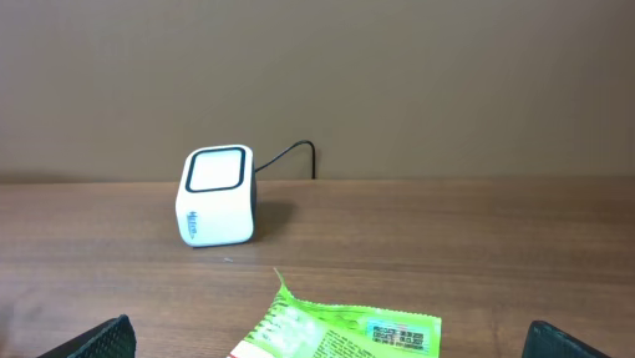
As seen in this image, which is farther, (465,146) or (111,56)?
(111,56)

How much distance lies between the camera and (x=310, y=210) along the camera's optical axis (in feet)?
1.82

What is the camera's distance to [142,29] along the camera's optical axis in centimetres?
59.8

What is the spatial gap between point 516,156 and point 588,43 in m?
0.17

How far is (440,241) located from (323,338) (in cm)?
25.0

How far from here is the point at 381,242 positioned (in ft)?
1.53

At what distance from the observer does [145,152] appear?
688mm

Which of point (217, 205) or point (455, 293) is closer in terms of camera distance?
point (455, 293)

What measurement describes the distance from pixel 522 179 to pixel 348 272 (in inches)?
12.97

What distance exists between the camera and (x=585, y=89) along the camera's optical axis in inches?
20.52

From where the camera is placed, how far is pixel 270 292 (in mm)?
405

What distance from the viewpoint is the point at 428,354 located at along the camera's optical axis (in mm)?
239

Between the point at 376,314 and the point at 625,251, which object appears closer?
the point at 376,314

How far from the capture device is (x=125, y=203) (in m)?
0.63

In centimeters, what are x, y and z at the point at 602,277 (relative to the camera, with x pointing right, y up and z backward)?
(27.4, -9.5, -37.5)

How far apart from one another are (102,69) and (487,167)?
60.6cm

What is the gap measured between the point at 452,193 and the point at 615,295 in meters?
0.24

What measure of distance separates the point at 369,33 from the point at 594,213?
0.36 metres

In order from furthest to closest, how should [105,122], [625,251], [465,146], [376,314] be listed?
[105,122] → [465,146] → [625,251] → [376,314]

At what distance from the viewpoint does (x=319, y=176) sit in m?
0.65

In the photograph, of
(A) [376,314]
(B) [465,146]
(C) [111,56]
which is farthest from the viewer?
(C) [111,56]

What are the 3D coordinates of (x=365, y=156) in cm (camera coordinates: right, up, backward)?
(7.4, 3.4, -61.9)

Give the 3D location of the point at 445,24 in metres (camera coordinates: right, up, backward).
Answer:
(0.165, 0.199, -0.521)
